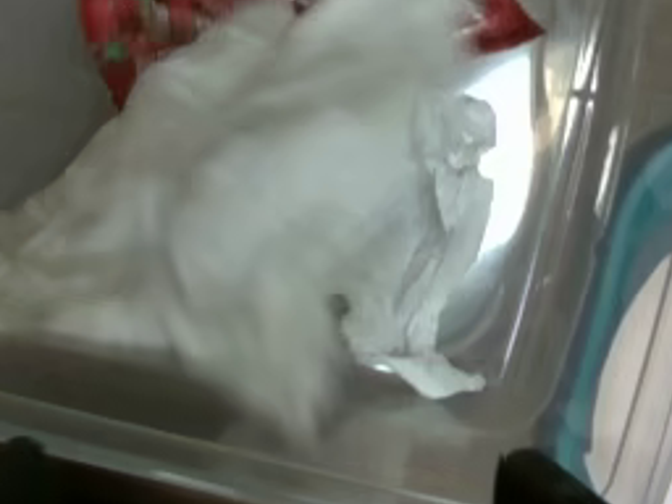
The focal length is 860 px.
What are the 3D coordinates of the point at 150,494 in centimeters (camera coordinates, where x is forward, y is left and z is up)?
(30.4, 6.6, -8.5)

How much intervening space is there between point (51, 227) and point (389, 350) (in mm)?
118

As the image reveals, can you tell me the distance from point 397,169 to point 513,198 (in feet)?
0.165

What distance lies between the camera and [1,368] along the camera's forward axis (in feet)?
0.978

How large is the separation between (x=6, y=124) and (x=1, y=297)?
0.198 feet

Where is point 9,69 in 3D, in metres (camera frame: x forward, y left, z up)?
(0.285, 0.113, 0.063)

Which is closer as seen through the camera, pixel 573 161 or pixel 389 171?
pixel 389 171

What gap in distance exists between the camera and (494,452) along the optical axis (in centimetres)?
30.6

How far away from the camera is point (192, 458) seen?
0.997ft

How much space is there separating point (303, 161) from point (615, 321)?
11.6cm

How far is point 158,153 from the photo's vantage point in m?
0.253

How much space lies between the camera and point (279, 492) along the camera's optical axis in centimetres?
30.6

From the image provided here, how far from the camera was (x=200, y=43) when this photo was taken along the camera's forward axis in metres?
0.247

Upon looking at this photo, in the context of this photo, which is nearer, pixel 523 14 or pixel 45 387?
pixel 523 14

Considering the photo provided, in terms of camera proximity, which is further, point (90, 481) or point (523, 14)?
point (90, 481)

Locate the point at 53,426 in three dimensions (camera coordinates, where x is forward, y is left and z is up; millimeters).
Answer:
(301, 100, -61)

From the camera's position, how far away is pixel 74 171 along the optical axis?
0.897 feet

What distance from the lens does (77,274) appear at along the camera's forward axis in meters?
0.279

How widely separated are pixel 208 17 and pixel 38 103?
0.074 meters

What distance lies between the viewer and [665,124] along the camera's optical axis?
0.289 m

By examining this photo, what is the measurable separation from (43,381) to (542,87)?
200 mm
